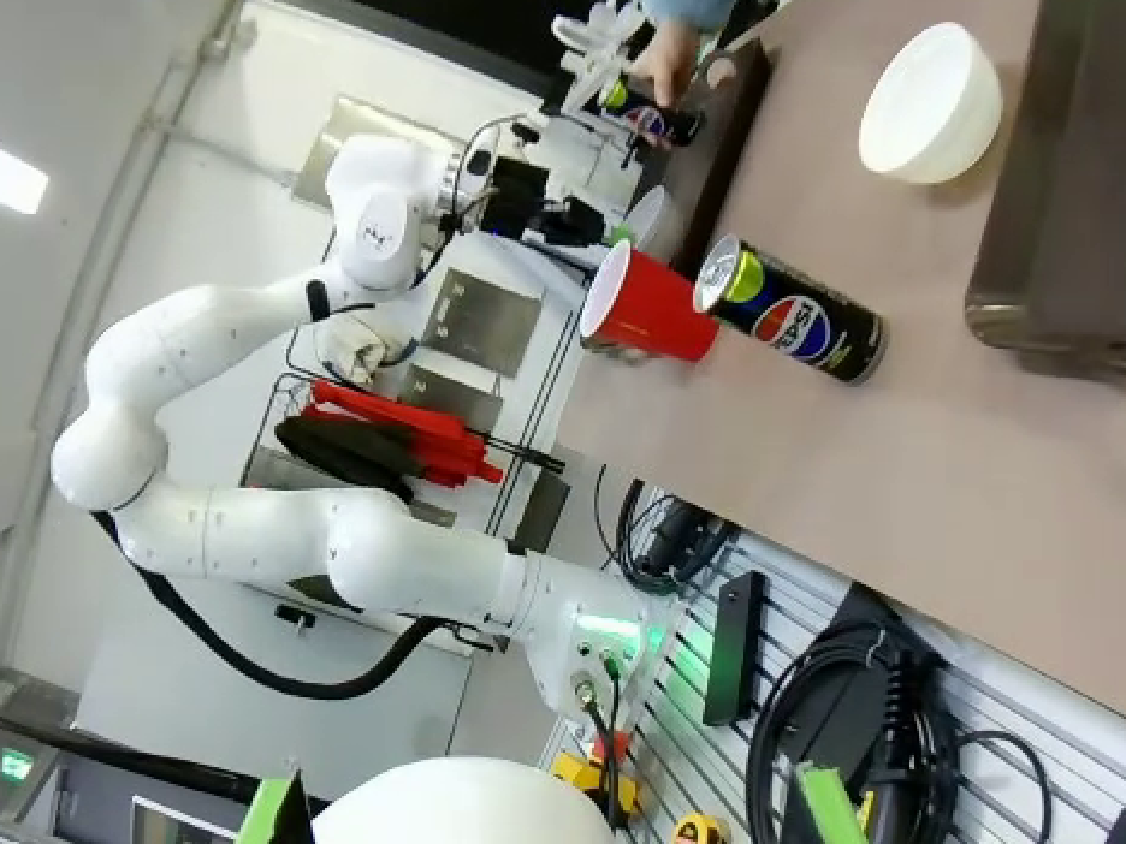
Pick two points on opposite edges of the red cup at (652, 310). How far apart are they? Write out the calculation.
Physical size ≈ 8.1 cm
Edge pixels: (629, 348), (675, 274)
Apparent size = √((675 − 629)² + (348 − 274)²) = 87 px
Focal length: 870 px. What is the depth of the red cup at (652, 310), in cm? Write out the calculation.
Depth = focal length × physical size / apparent size = 870 × 8.1 / 87 = 81.0 cm
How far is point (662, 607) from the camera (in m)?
1.014
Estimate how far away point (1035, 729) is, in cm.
46.2
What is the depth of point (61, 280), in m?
3.598
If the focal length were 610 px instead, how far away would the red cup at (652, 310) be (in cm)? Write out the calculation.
Depth = focal length × physical size / apparent size = 610 × 8.1 / 87 = 56.8 cm
